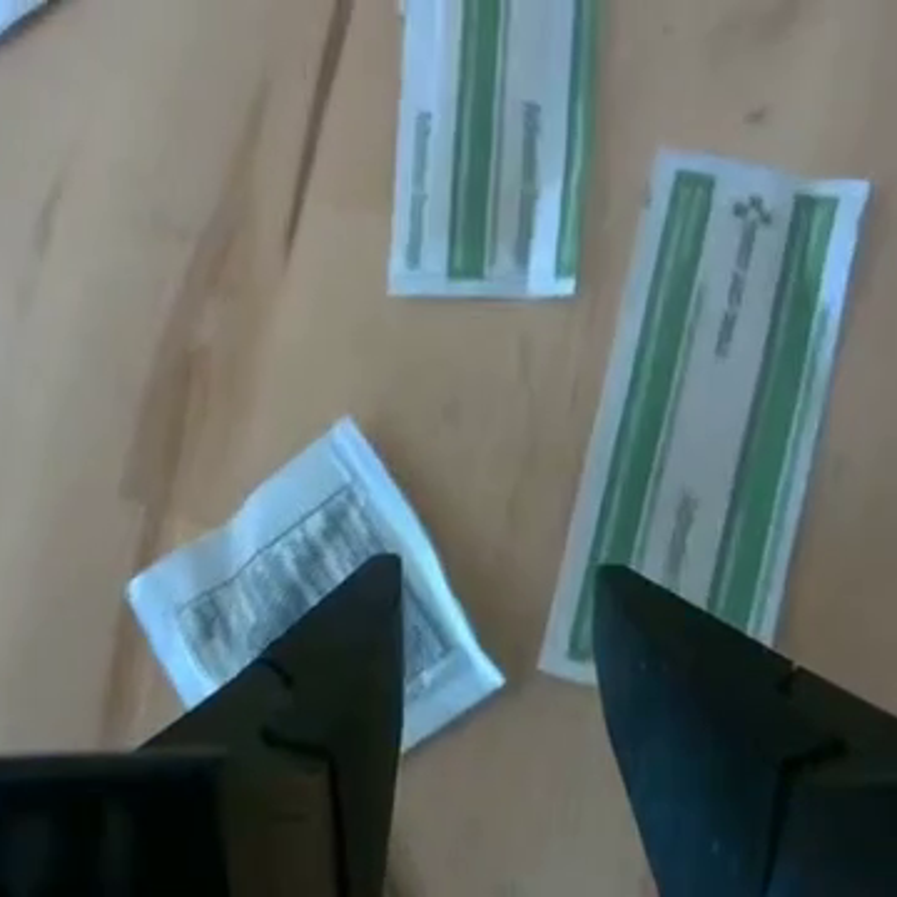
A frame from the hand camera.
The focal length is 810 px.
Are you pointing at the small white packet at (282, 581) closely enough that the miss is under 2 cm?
no
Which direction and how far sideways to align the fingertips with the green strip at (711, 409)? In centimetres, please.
About 4 cm to the right.
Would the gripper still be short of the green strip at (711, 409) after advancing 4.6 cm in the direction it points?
no
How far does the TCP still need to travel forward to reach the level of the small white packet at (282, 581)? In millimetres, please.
34 mm or so.
